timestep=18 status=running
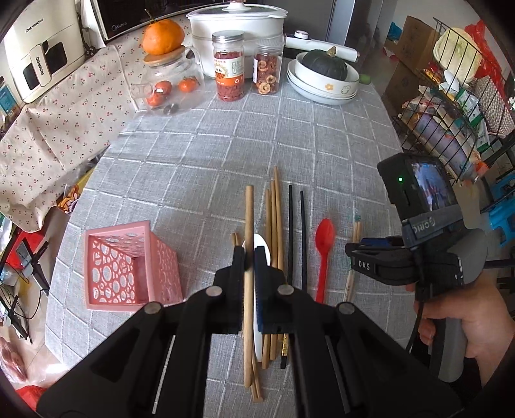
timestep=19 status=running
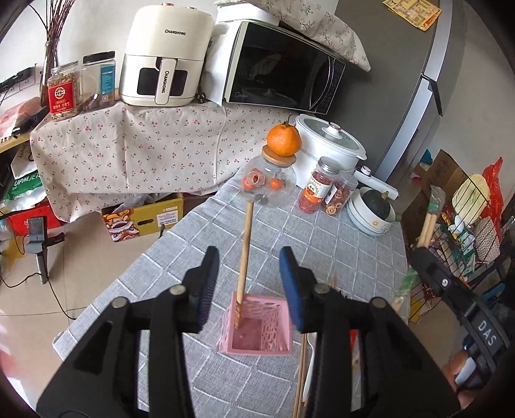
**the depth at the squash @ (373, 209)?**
465 mm

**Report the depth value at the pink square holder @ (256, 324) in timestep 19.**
273 mm

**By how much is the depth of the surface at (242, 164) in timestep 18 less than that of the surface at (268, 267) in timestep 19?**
66 mm

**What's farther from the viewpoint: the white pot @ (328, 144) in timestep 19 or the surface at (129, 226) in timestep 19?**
the surface at (129, 226) in timestep 19

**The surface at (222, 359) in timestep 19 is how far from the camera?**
223 mm

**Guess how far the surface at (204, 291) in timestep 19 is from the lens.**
82 mm

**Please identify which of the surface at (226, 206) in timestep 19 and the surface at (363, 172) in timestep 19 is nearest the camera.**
the surface at (226, 206) in timestep 19

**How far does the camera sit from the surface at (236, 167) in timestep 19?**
681 mm

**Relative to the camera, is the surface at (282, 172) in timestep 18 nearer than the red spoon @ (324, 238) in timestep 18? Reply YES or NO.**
NO

